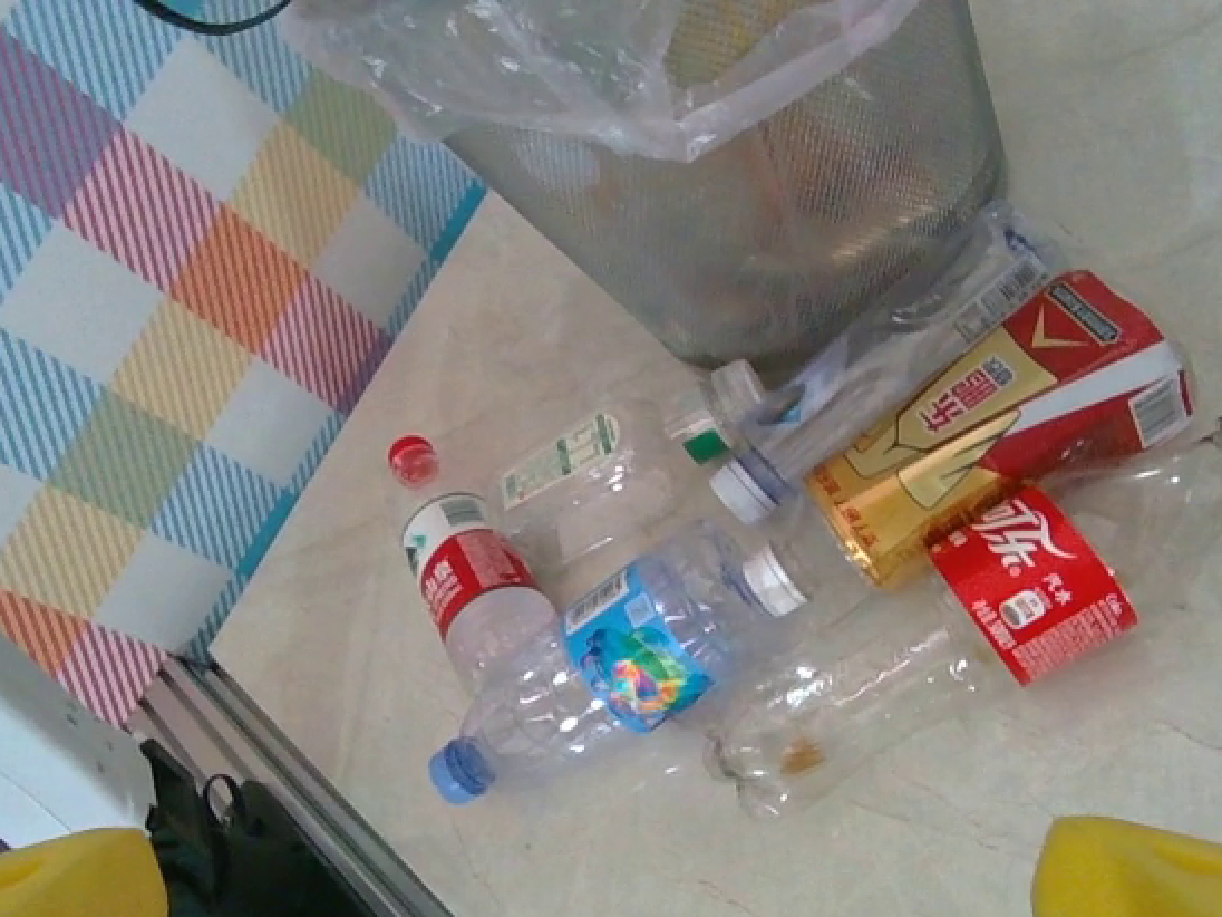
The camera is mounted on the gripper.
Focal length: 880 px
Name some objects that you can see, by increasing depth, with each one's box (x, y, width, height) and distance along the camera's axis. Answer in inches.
- clear plastic bag: [279, 0, 644, 163], 11.7 in
- metal mesh trash can: [301, 0, 702, 375], 13.8 in
- clear plastic bottle: [711, 201, 355, 323], 14.9 in
- clear plastic bottle: [430, 522, 357, 281], 15.0 in
- clear plastic bottle: [491, 366, 272, 212], 18.4 in
- clear plastic bottle: [388, 435, 169, 254], 18.4 in

